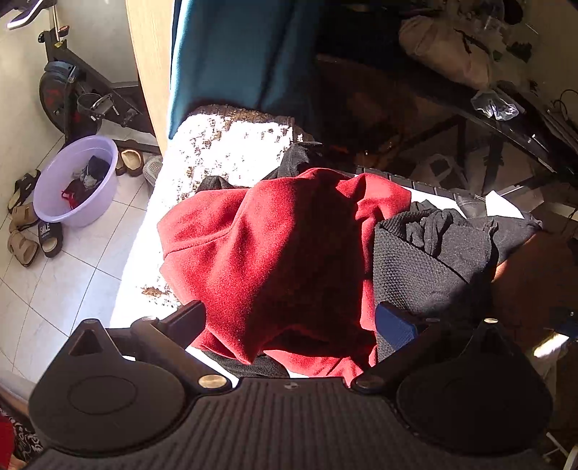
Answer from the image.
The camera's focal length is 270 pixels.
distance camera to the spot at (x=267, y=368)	308 mm
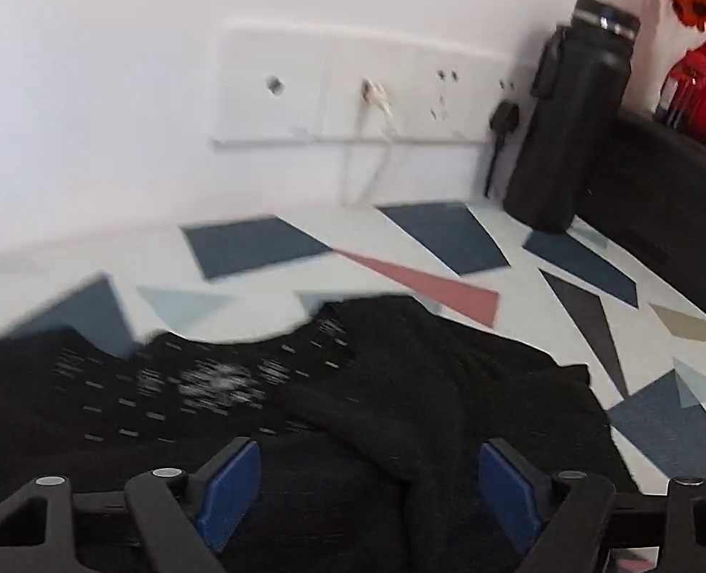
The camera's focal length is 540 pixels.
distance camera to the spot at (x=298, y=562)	182 mm
